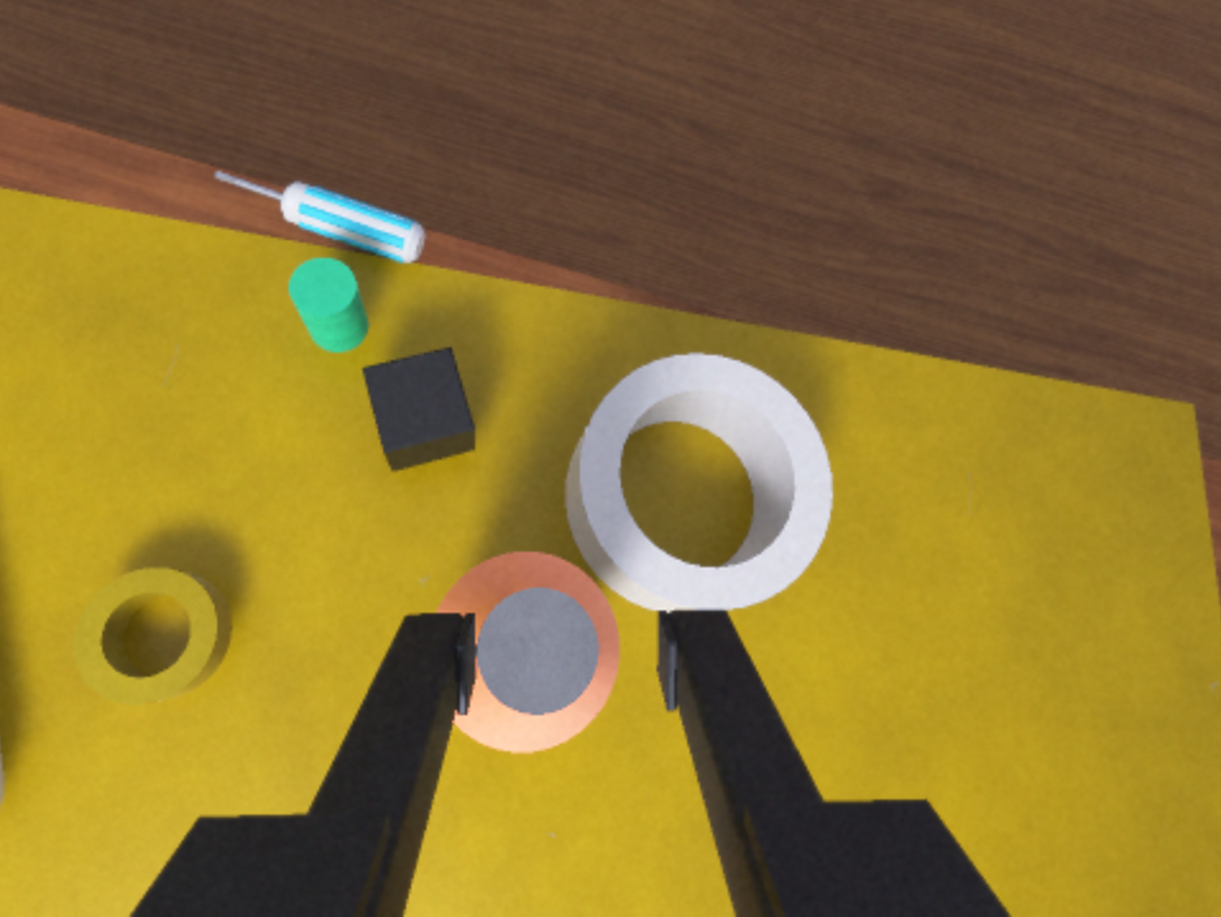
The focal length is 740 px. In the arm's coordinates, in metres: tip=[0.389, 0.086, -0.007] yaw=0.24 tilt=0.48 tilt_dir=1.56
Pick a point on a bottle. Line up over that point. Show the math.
Bottle: pixel (535, 650)
Where the gripper would land: (554, 642)
Gap right in the picture ~ -0.005 m
Gap up in the picture ~ -0.001 m
Picture right, in the arm's axes = (cos(yaw), sin(yaw)) = (cos(0.24), sin(0.24)) = (0.971, 0.238)
Picture up, in the arm's axes = (-sin(yaw), cos(yaw)) = (-0.238, 0.971)
Move = gap right * picture right + gap up * picture up = -0.005 * (0.971, 0.238) + (-0.001) * (-0.238, 0.971) = (-0.005, -0.002) m
New position = tip + move = (0.389, 0.086) + (-0.005, -0.002) = (0.384, 0.084) m
Distance to move = sqrt((-0.005)**2 + (-0.002)**2) = 0.005 m
Lined up to begin with (within 0.02 m)? 0.005 < 0.02, so yes
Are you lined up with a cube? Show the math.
Cube: pixel (420, 409)
Where the gripper would land: (554, 642)
Gap right in the picture ~ -0.044 m
Gap up in the picture ~ 0.094 m
Picture right, in the arm's axes = (cos(yaw), sin(yaw)) = (cos(0.24), sin(0.24)) = (0.971, 0.238)
Picture up, in the arm's axes = (-sin(yaw), cos(yaw)) = (-0.238, 0.971)
Move = gap right * picture right + gap up * picture up = -0.044 * (0.971, 0.238) + 0.094 * (-0.238, 0.971) = (-0.065, 0.081) m
New position = tip + move = (0.389, 0.086) + (-0.065, 0.081) = (0.324, 0.167) m
Distance to move = sqrt((-0.065)**2 + 0.081**2) = 0.104 m
Lined up (within 0.02 m)? 0.104 >= 0.02, so no
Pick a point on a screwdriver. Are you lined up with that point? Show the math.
Screwdriver: pixel (346, 220)
Where the gripper would land: (554, 642)
Gap right in the picture ~ -0.084 m
Gap up in the picture ~ 0.192 m
Picture right, in the arm's axes = (cos(yaw), sin(yaw)) = (cos(0.24), sin(0.24)) = (0.971, 0.238)
Picture up, in the arm's axes = (-sin(yaw), cos(yaw)) = (-0.238, 0.971)
Move = gap right * picture right + gap up * picture up = -0.084 * (0.971, 0.238) + 0.192 * (-0.238, 0.971) = (-0.127, 0.166) m
New position = tip + move = (0.389, 0.086) + (-0.127, 0.166) = (0.262, 0.252) m
Distance to move = sqrt((-0.127)**2 + 0.166**2) = 0.209 m
Lined up (within 0.02 m)? 0.209 >= 0.02, so no
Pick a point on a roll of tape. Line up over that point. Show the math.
Roll of tape: pixel (765, 455)
Where the gripper would land: (554, 642)
Gap right in the picture ~ 0.111 m
Gap up in the picture ~ 0.081 m
Picture right, in the arm's axes = (cos(yaw), sin(yaw)) = (cos(0.24), sin(0.24)) = (0.971, 0.238)
Picture up, in the arm's axes = (-sin(yaw), cos(yaw)) = (-0.238, 0.971)
Move = gap right * picture right + gap up * picture up = 0.111 * (0.971, 0.238) + 0.081 * (-0.238, 0.971) = (0.089, 0.105) m
New position = tip + move = (0.389, 0.086) + (0.089, 0.105) = (0.478, 0.191) m
Distance to move = sqrt(0.089**2 + 0.105**2) = 0.138 m
Lined up to begin with (within 0.02 m)? 0.138 >= 0.02, so no
